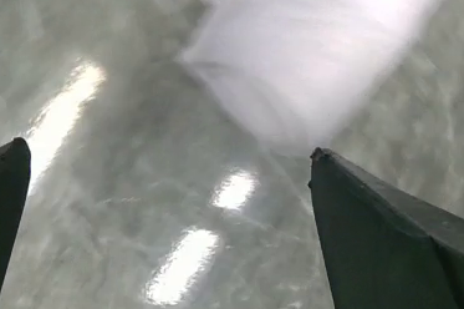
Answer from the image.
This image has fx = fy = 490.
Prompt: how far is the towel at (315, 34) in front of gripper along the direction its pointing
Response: 168 millimetres

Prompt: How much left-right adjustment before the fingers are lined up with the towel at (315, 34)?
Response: right: 91 millimetres

